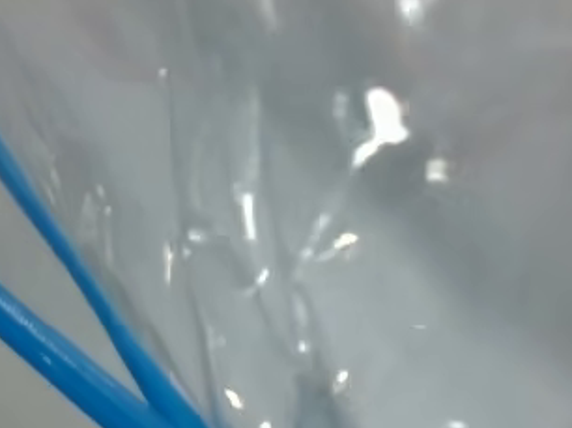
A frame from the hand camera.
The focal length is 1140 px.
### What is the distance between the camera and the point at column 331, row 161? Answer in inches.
Roughly 7.4 in.

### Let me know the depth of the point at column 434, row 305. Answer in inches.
I'd estimate 6.7 in.

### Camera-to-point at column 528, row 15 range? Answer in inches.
It's roughly 5.8 in from the lens.

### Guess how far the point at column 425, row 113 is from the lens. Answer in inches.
6.5 in, roughly.

